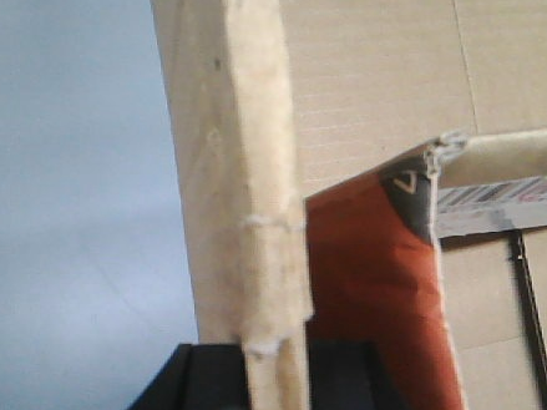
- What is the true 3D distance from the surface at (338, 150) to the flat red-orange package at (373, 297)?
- I get 13.6 cm.
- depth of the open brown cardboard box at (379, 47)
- It's 30.6 cm away.
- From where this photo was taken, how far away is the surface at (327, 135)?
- Looks like 29.1 cm.
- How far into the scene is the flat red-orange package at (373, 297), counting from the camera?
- Depth: 16.5 cm.
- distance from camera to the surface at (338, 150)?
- 29.1 cm.
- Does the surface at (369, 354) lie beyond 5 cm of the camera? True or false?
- True.
